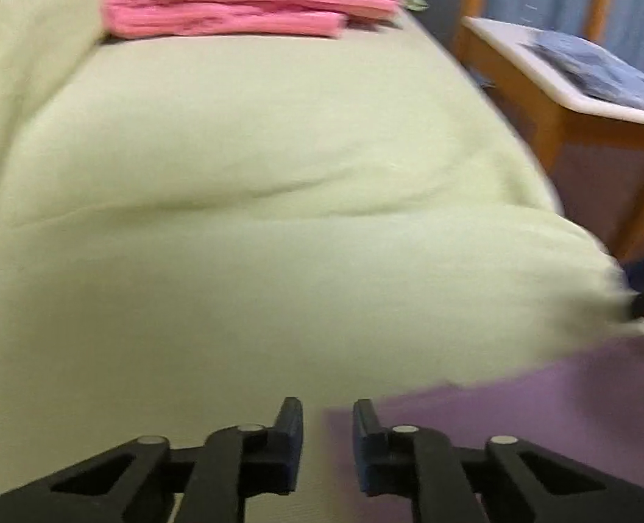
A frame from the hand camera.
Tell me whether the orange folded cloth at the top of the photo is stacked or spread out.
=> It's stacked, but it's pink, not orange.
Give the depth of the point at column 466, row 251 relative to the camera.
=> That's 33.7 cm.
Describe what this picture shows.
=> A black two-fingered gripper is in front of a surface covered in pale green fabric, with folded pink cloth at the far end, purple fabric at the lower right, and a wooden piece of furniture with a white top holding a blue-grey cloth at the upper right.
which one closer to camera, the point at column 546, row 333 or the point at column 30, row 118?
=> The closer one is the point at column 546, row 333.
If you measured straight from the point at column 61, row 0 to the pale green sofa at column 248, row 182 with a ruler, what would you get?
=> They're about 33.2 cm apart.
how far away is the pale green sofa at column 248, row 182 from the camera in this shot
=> Its depth is about 37.2 cm.
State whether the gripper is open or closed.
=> Open
